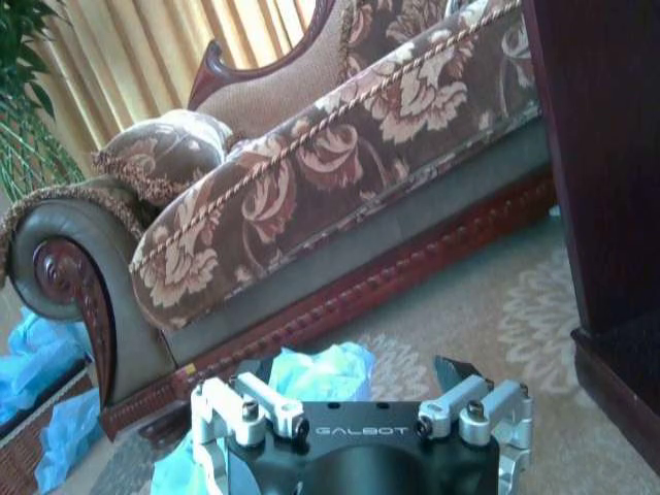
Depth-wise, which is further back, the surface at (220, 230) or the surface at (169, 355)?
(A) the surface at (220, 230)
(B) the surface at (169, 355)
Answer: B
Could you check if the surface at (626, 367) is closer to the camera than 10 in?
(A) Yes
(B) No
Answer: B
Tell me the distance from the camera to the surface at (275, 211).
(A) 48.6 in
(B) 29.2 in
(C) 134.8 in
(D) 81.0 in
Answer: B
Give the 3D distance separating the surface at (169, 355) and the surface at (206, 39).
(A) 15.5 in
(B) 25.9 in
(C) 72.5 in
(D) 43.3 in
Answer: C
